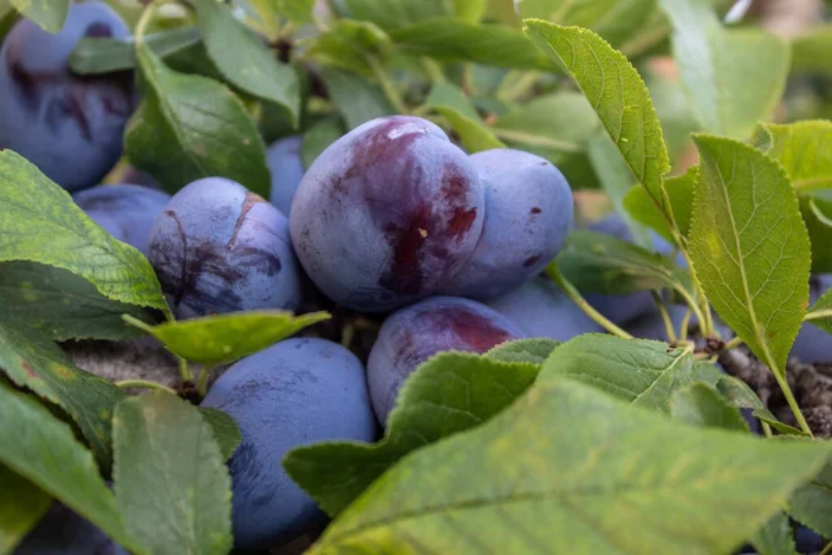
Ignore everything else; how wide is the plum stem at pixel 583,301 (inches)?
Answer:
0.1 inches
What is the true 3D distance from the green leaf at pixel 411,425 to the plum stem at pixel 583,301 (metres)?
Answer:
0.085 metres
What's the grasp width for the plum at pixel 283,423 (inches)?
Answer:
1.4 inches
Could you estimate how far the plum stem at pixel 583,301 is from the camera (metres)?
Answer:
0.284 metres
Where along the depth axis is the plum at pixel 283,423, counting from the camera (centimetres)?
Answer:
23.9 centimetres
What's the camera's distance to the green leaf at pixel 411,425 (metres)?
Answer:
0.212 metres
